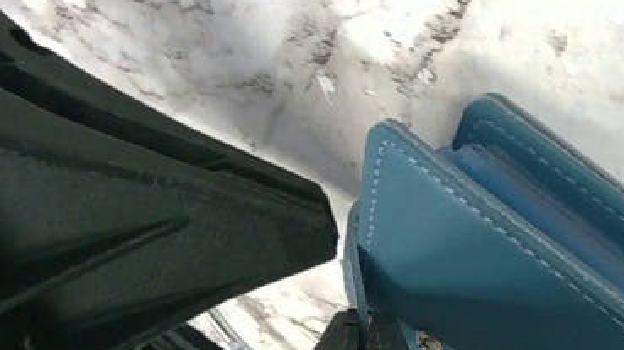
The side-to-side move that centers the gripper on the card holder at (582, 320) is 3.6 centimetres to the right.
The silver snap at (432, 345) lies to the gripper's right.
